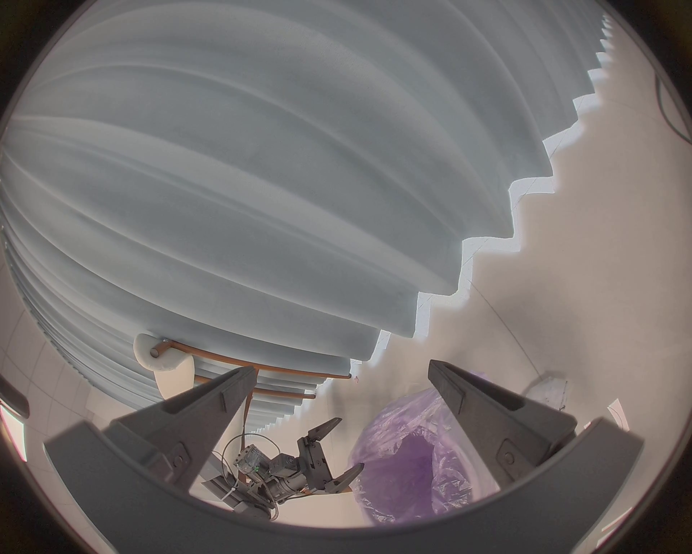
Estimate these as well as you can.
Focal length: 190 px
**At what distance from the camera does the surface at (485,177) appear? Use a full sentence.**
The depth of the surface at (485,177) is 269 mm.

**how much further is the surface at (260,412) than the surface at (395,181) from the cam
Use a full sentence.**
The additional distance from the camera to the surface at (260,412), beyond the surface at (395,181), is 636 mm.

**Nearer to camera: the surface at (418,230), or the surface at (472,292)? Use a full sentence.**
Between the surface at (418,230) and the surface at (472,292), the one that comes first in depth is the surface at (418,230).

